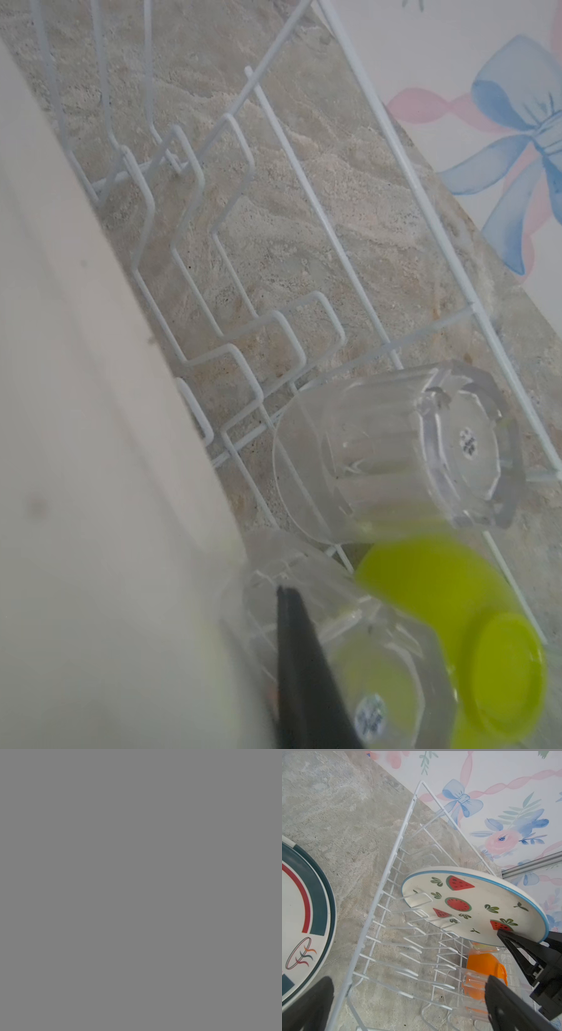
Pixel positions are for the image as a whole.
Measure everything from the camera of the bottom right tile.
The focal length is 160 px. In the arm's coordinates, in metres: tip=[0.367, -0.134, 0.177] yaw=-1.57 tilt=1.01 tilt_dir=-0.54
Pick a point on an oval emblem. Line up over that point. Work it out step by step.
Oval emblem: pixel (301, 953)
Going straight down, the gripper lands at: (331, 969)
Offset right in the image ~ -0.040 m
Offset up in the image ~ 0.019 m
Image right, in the arm's axes = (cos(yaw), sin(yaw)) = (cos(-1.57), sin(-1.57)) = (0.001, -1.000)
Image up, in the arm's axes = (-sin(yaw), cos(yaw)) = (1.000, 0.001)
Move = offset right * image right + offset up * image up = -0.040 * (0.001, -1.000) + 0.019 * (1.000, 0.001) = (0.019, 0.040) m
New position = tip + move = (0.367, -0.134) + (0.019, 0.040) = (0.386, -0.094) m
Length of the move = sqrt(0.019**2 + 0.040**2) = 0.044 m
Lined up before moving (within 0.02 m)? 0.044 >= 0.02, so no
